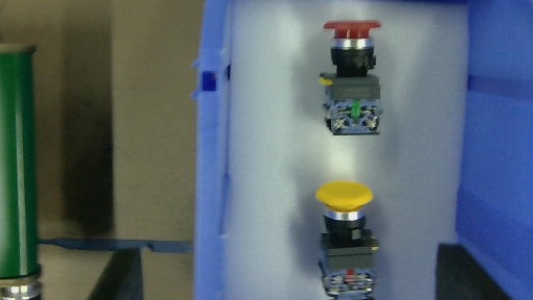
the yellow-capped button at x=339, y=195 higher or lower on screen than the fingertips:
higher
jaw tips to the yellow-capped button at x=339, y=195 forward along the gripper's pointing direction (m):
0.185
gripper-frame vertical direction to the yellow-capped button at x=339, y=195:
down
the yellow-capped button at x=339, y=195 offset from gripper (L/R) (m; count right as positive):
0.052
